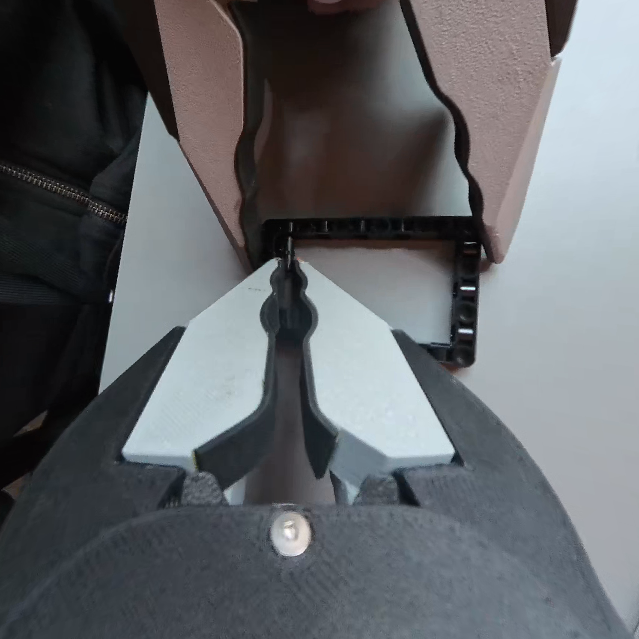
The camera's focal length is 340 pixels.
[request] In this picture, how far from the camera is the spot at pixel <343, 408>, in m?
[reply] about 0.075 m
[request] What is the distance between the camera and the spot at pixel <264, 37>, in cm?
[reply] about 15.9 cm
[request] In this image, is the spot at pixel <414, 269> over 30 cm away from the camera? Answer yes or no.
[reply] no
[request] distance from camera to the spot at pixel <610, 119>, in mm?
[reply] about 127 mm
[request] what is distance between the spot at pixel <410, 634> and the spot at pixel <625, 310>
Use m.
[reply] about 0.129 m
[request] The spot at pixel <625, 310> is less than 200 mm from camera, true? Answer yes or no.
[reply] yes
